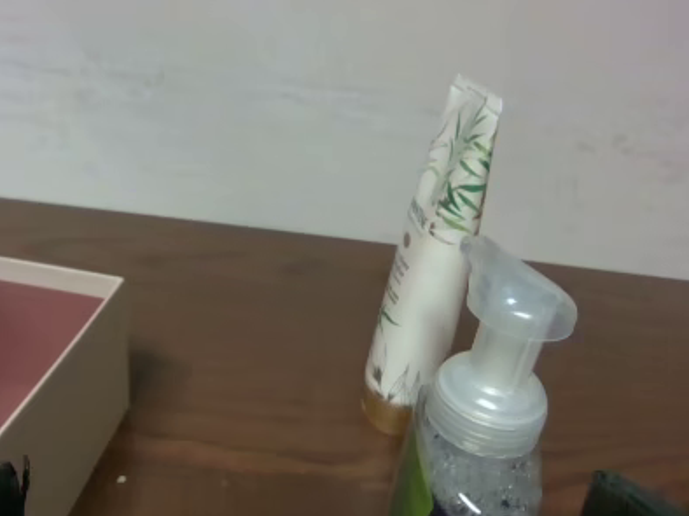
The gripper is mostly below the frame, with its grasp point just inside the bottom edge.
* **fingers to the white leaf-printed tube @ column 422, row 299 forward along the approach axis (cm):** 21
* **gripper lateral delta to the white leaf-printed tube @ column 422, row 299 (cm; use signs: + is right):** +7
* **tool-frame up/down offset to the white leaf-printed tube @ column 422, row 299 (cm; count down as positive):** +5
